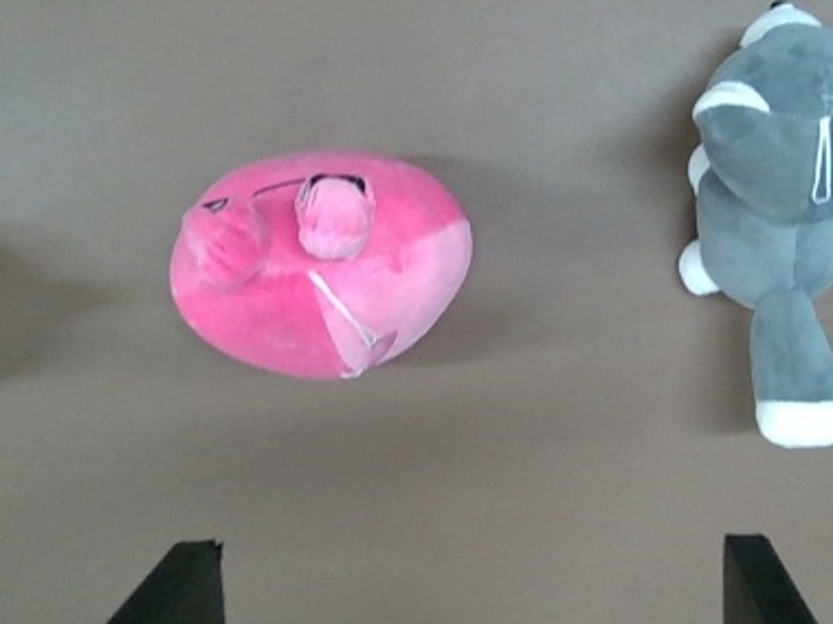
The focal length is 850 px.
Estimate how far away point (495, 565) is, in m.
0.65
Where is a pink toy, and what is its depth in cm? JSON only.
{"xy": [317, 262], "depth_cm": 45.7}
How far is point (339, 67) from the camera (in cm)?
61.6
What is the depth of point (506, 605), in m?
0.65
